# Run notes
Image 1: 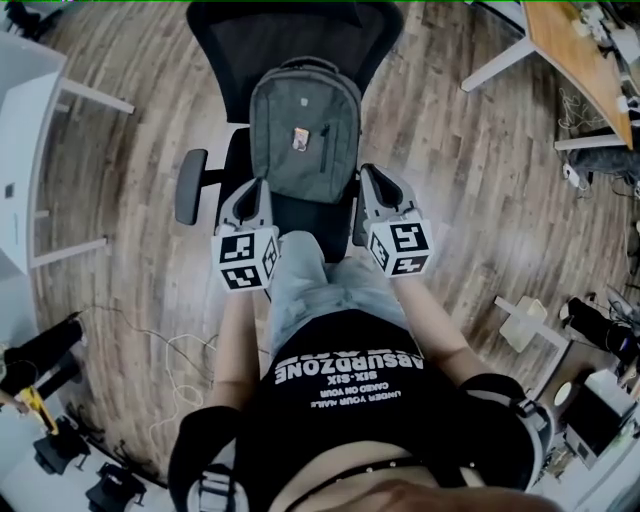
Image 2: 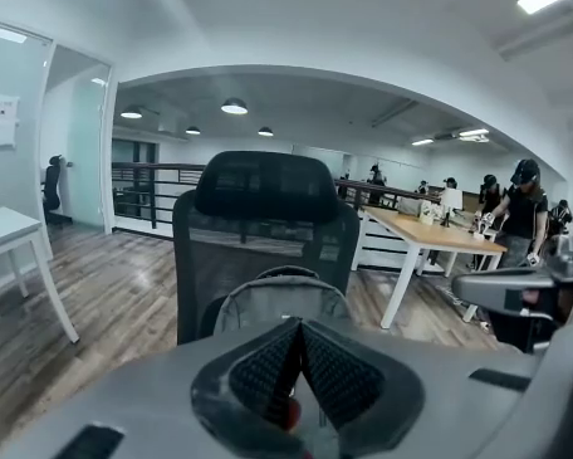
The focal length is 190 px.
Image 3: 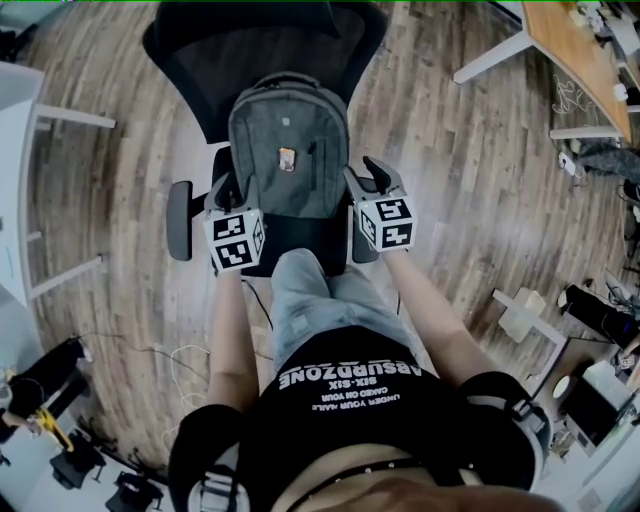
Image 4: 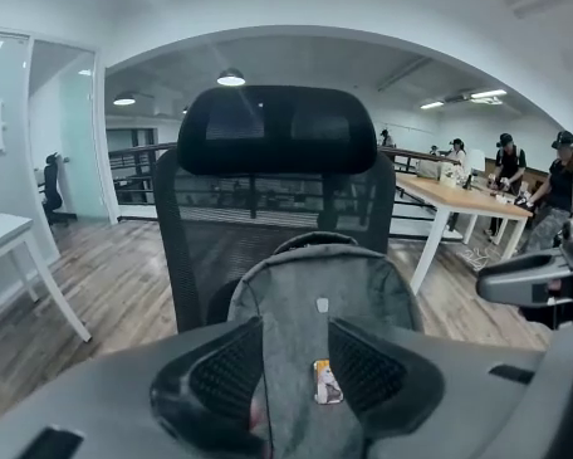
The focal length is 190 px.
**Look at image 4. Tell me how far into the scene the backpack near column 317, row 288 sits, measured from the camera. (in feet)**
Depth: 1.0 feet.

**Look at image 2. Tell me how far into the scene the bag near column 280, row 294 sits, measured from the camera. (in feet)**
Maybe 1.4 feet.

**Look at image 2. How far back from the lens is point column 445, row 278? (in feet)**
Roughly 6.6 feet.

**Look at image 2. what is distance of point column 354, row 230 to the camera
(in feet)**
1.7 feet.

